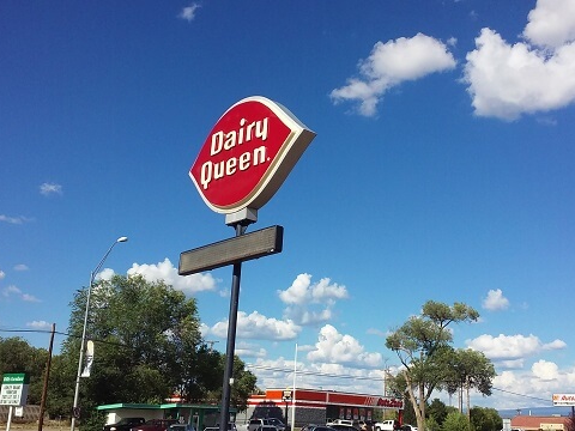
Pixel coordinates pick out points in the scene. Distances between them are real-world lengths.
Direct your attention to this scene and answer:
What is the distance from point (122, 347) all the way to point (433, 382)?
40.8m

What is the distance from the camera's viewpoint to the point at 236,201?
12756 millimetres

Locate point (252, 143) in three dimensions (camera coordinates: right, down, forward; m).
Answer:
(-0.75, -1.54, 12.65)

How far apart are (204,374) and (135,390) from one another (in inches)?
418

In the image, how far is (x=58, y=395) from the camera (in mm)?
56840

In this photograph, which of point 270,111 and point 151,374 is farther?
point 151,374

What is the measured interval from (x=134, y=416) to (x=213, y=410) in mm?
8688

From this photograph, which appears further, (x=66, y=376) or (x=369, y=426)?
(x=369, y=426)

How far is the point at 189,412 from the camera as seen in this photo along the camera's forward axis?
50.4 metres

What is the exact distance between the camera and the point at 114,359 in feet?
189

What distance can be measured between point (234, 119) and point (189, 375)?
5878 cm

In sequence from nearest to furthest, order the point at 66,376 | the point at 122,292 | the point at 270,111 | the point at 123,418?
the point at 270,111 < the point at 123,418 < the point at 66,376 < the point at 122,292

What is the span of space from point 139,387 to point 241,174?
51.6 metres

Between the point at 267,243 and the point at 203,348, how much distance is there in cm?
6078

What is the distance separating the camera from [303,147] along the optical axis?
11730 mm

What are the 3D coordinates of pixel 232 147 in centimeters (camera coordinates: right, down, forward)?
(-121, -151, 1327)

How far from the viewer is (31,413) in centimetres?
7118

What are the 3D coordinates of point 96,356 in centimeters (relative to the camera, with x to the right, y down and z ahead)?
(-1788, 1315, 5602)

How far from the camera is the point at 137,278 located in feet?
226

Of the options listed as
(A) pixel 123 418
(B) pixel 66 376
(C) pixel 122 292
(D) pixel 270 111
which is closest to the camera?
(D) pixel 270 111

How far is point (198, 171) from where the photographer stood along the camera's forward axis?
1423 centimetres

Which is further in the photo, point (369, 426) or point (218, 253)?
point (369, 426)

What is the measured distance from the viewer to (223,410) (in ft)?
36.8
